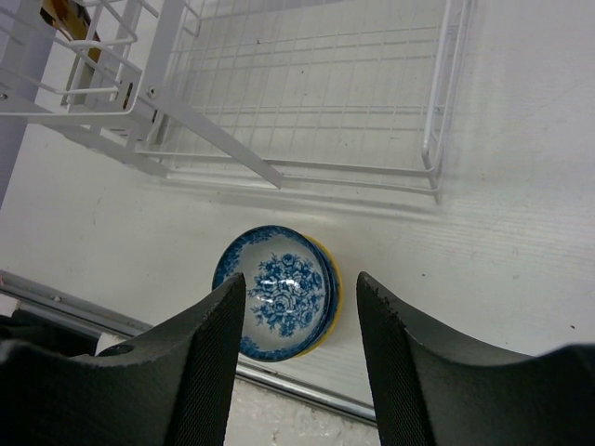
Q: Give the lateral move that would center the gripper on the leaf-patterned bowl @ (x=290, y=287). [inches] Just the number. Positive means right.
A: -0.5
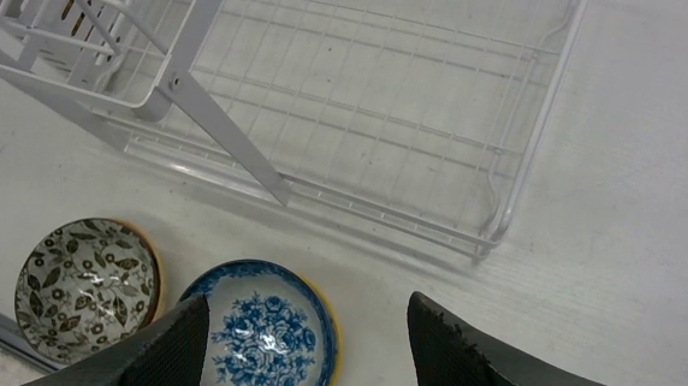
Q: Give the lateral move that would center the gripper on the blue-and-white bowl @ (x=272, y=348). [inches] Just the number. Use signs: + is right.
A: -1.2
